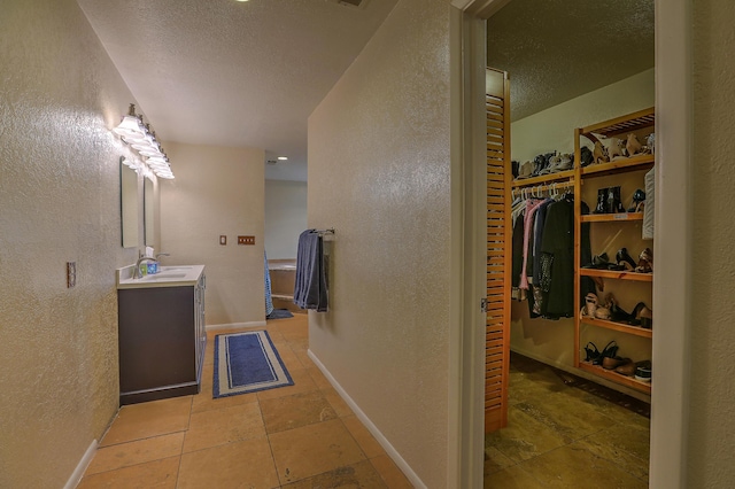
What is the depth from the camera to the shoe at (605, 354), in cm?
265.2
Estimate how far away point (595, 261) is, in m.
2.707
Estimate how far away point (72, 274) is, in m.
1.641
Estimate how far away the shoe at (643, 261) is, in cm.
234.4
